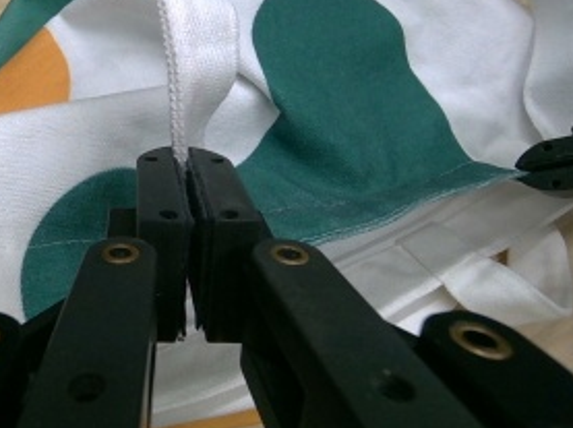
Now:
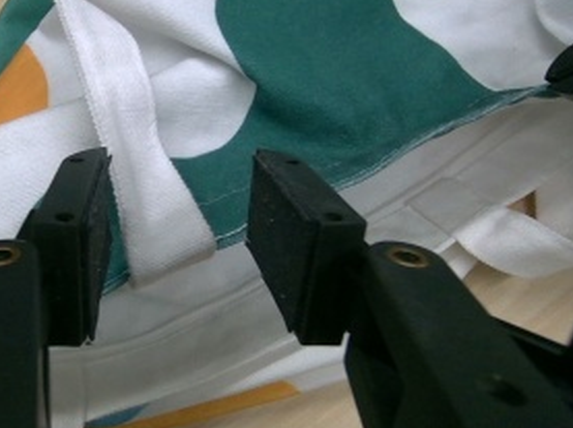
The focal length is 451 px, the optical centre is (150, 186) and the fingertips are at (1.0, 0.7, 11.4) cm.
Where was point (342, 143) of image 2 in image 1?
[343, 183]
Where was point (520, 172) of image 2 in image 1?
[500, 226]
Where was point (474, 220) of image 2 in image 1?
[458, 265]
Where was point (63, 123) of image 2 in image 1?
[94, 117]
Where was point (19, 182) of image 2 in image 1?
[44, 173]
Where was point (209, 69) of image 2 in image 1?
[241, 88]
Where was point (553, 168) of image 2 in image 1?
[528, 227]
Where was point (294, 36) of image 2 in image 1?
[318, 70]
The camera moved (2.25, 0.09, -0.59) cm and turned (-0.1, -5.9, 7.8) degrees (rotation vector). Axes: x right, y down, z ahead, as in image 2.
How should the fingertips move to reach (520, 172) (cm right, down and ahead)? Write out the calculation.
Same point in image 1: (500, 226)
Lens distortion: small
With the camera's turn undone = (500, 226) rotated by (0.1, 5.9, -7.8) degrees = (584, 173)
Disparity in x = 584 - 520 = 64 px
Pixels from centre = 584 - 150 = 434 px
Depth = (focal length * move right - pixels from centre * move ahead) / disparity = (451 * 2.25 - 434 * (-0.59)) / 64 = (1014.75 - (-256.06)) / 64 = 1270.81 / 64 = 19.9 cm
Right of the camera ≈ 16.5 cm
Down from the camera ≈ -0.6 cm
From the fingertips = (right, down, depth) - fingertips = (16.5, -0.6, 19.9) - (1.0, 0.7, 11.4) = (15.5, -1.3, 8.5) cm
Between the fingers? no
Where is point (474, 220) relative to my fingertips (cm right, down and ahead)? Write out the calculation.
Same point in image 1: (458, 265)
Lens distortion: small
With the camera's turn undone = (458, 265) rotated by (0.1, 5.9, -7.8) degrees = (540, 221)
Disparity in x = 540 - 474 = 66 px
Pixels from centre = 540 - 150 = 390 px
Depth = (focal length * move right - pixels from centre * move ahead) / disparity = (451 * 2.25 - 390 * (-0.59)) / 66 = (1014.75 - (-230.1)) / 66 = 1244.85 / 66 = 18.9 cm
Right of the camera ≈ 13.8 cm
Down from the camera ≈ 1.4 cm
From the fingertips = (right, down, depth) - fingertips = (13.8, 1.4, 18.9) - (1.0, 0.7, 11.4) = (12.8, 0.7, 7.5) cm
Between the fingers? no
